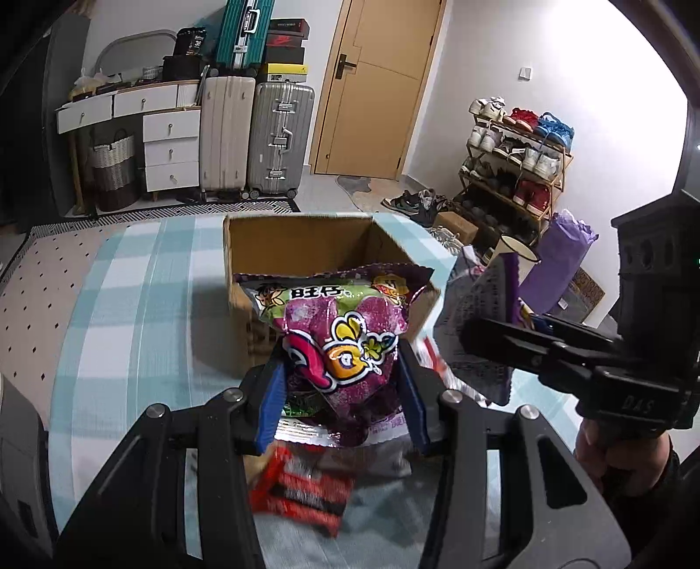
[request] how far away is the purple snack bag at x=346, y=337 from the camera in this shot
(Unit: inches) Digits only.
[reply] 4.2
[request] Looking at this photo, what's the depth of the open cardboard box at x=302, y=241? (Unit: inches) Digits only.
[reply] 16.3
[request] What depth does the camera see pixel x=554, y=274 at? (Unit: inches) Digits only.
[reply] 48.5
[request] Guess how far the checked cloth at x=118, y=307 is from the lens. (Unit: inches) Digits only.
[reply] 11.6
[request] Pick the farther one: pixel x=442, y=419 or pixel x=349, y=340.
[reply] pixel x=349, y=340
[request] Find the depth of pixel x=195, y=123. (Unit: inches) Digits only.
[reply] 48.2
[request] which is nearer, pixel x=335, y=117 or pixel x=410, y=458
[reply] pixel x=410, y=458
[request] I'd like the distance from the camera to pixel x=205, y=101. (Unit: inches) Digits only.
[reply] 45.8
